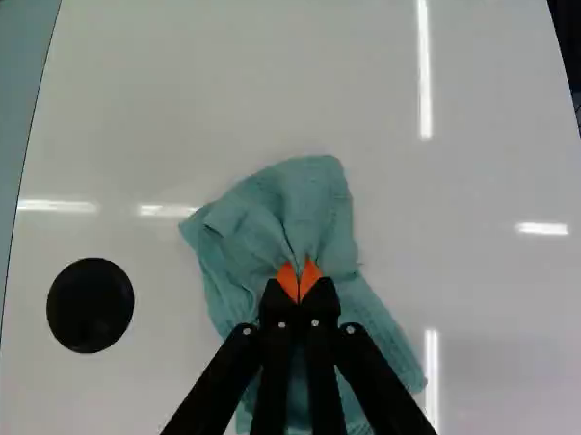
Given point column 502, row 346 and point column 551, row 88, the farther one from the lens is point column 551, row 88.
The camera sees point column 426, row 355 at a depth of 7.8in.
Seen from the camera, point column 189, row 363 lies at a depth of 8.1in.
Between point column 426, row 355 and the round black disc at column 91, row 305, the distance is 12.5in.
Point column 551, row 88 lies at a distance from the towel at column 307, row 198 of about 11.8in.
